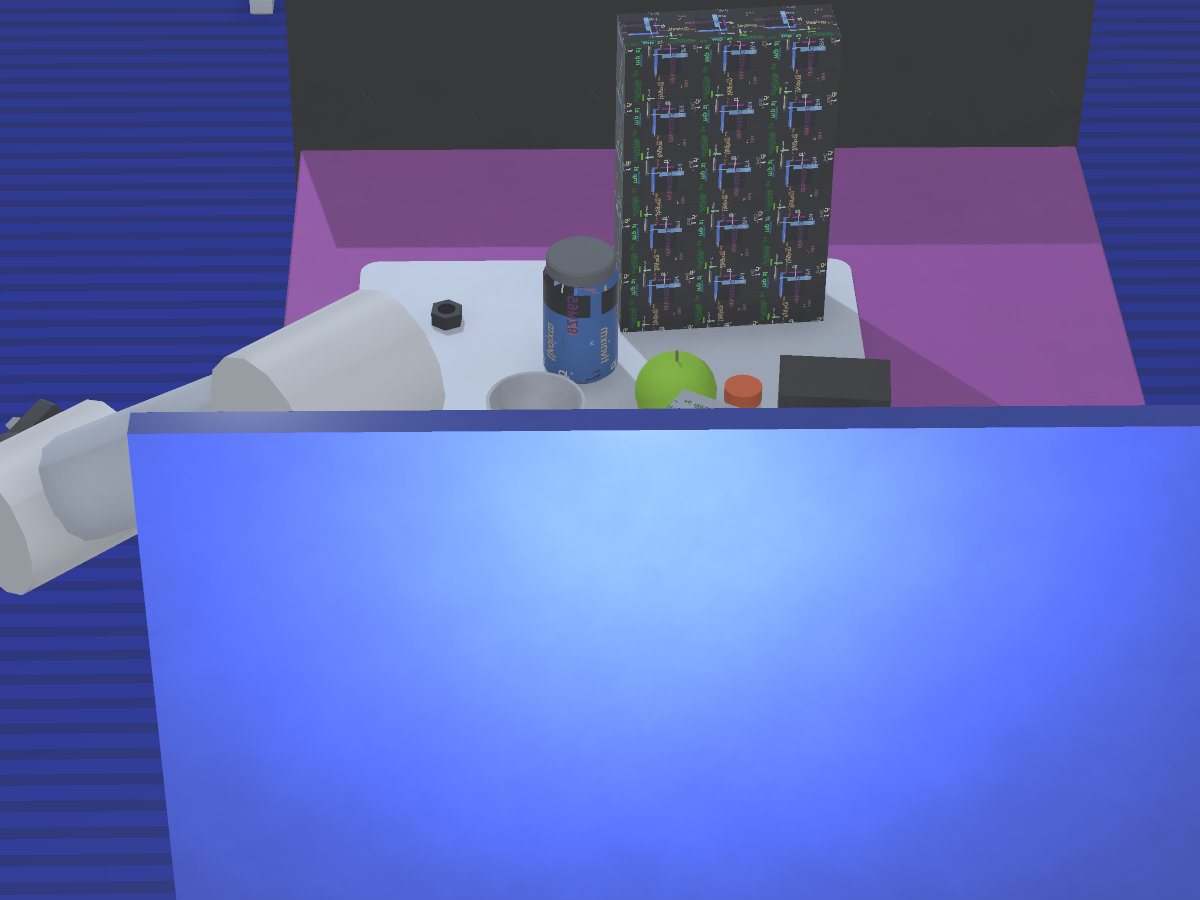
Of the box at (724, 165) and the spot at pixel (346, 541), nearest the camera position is the spot at pixel (346, 541).
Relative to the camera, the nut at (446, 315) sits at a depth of 2.73 m.
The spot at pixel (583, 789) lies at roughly 1.91 m from the camera.
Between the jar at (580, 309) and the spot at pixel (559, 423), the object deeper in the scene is the jar at (580, 309).
